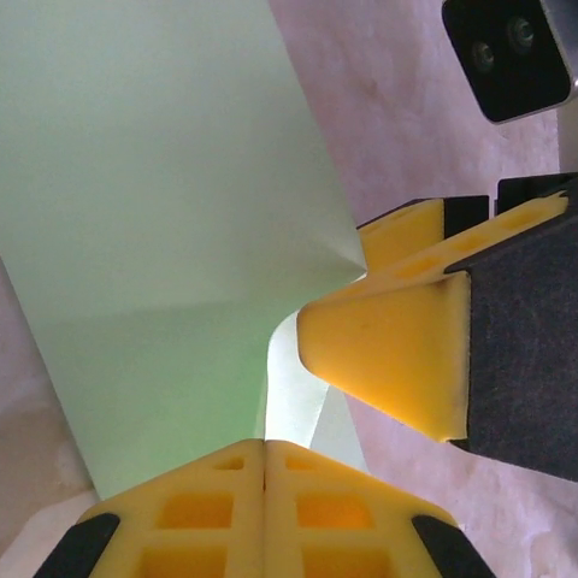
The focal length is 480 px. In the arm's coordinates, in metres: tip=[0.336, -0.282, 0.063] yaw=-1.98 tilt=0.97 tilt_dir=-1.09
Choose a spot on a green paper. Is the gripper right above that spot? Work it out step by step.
Green paper: pixel (139, 141)
Going straight down, the gripper lands at: (146, 450)
Gap right in the image ≈ -0.010 m
Gap up in the image ≈ 0.087 m
Image right, in the arm's axes = (cos(yaw), sin(yaw)) = (cos(-1.98), sin(-1.98)) = (-0.398, -0.917)
Image up, in the arm's axes = (-sin(yaw), cos(yaw)) = (0.917, -0.398)
Move = gap right * image right + gap up * image up = -0.010 * (-0.398, -0.917) + 0.087 * (0.917, -0.398) = (0.084, -0.025) m
Target = tip + move = (0.336, -0.282) + (0.084, -0.025) = (0.420, -0.307) m
Length of the move = sqrt(0.084^2 + (-0.025)^2) = 0.088 m
Lined up (within 0.02 m)? 0.088 >= 0.02, so no
